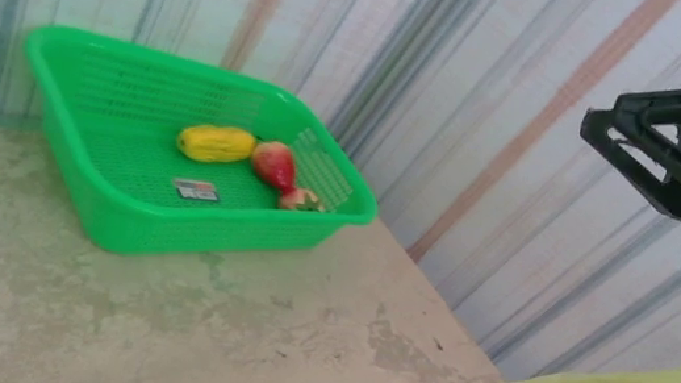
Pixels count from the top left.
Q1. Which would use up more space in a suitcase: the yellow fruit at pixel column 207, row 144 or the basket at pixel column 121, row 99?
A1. The basket

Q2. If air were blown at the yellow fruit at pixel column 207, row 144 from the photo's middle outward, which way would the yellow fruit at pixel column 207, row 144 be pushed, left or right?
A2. Left

